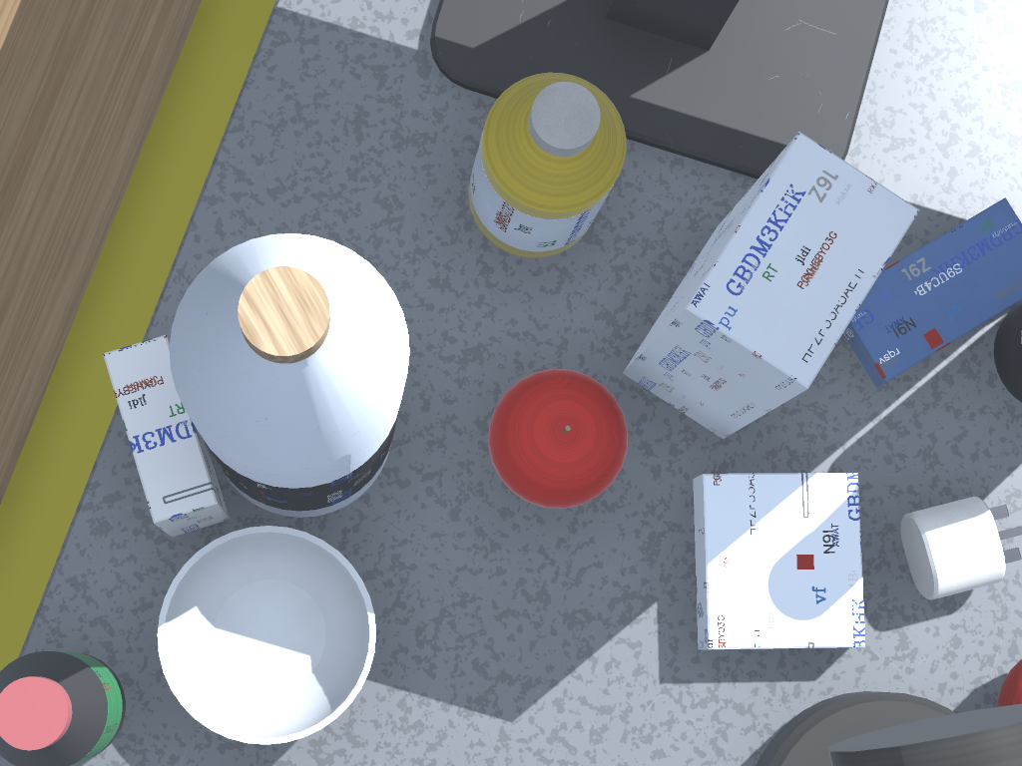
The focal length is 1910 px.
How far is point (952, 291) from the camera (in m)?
0.948
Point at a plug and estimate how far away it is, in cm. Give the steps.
Position in the image: (956, 547)
Edges: (953, 502), (975, 587)
Size in the image = sqrt((975 - 953)**2 + (587 - 502)**2) = 88 px
Actual size ~ 4.2 cm
Depth = focal length * actual size / size in the image = 1910 * 4.2 / 88 = 91.2 cm
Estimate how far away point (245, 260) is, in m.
0.684
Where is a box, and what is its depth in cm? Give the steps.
Position in the image: (778, 561)
Edges: (776, 473), (781, 647)
Size in the image = sqrt((781 - 776)**2 + (647 - 473)**2) = 174 px
Actual size ~ 8.3 cm
Depth = focal length * actual size / size in the image = 1910 * 8.3 / 174 = 91.1 cm
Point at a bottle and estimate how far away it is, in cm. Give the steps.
Position in the image: (292, 370)
Edges: (199, 430), (401, 309)
Size in the image = sqrt((401 - 199)**2 + (430 - 309)**2) = 235 px
Actual size ~ 8.6 cm
Depth = focal length * actual size / size in the image = 1910 * 8.6 / 235 = 69.9 cm
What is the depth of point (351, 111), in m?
0.956
